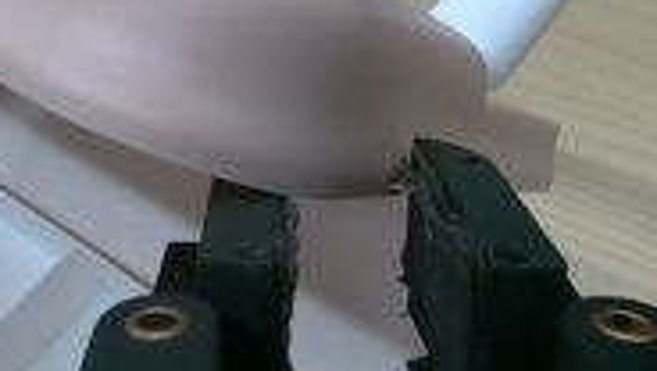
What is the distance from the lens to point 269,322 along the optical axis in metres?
0.08

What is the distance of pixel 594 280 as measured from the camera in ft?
1.11

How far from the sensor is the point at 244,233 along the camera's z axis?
0.08 m

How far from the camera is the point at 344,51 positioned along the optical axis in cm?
8.7

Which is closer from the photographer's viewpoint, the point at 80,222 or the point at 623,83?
the point at 80,222

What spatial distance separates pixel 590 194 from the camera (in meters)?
0.37

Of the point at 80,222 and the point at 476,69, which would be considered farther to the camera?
the point at 80,222

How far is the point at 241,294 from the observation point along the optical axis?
0.252ft

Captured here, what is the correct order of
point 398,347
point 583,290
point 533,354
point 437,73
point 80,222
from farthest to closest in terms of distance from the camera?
1. point 583,290
2. point 80,222
3. point 398,347
4. point 437,73
5. point 533,354

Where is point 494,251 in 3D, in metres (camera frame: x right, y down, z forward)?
(0.016, 0.006, 0.077)

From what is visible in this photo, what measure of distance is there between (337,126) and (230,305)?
25 millimetres

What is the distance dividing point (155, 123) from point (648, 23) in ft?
1.33

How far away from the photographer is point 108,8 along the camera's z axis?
85mm

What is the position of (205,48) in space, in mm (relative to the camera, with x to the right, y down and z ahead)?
(-13, -15, 83)

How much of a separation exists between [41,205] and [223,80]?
19.9 centimetres

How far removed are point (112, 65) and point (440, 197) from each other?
40 mm

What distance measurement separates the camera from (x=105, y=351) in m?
0.07

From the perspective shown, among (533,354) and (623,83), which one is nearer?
(533,354)

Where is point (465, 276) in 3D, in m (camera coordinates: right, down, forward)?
(0.013, 0.009, 0.078)

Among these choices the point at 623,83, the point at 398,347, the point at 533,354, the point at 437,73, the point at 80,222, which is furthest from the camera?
the point at 623,83

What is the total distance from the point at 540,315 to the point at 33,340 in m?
0.19

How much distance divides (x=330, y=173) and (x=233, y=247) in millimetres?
18

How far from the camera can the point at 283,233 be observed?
0.08 m
